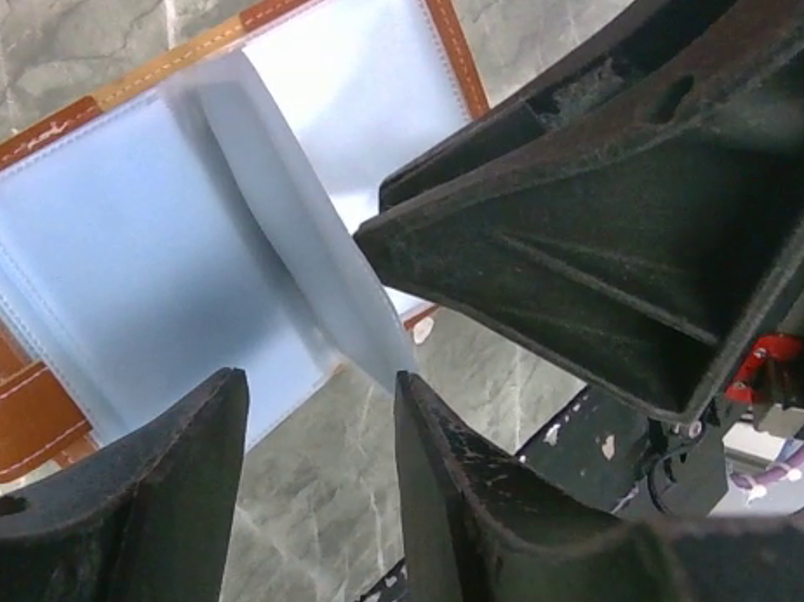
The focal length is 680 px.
the card holder @ <392, 101> horizontal offset from tool tip	10mm to the right
fingertips to the card holder @ <392, 101> along approach axis	82mm
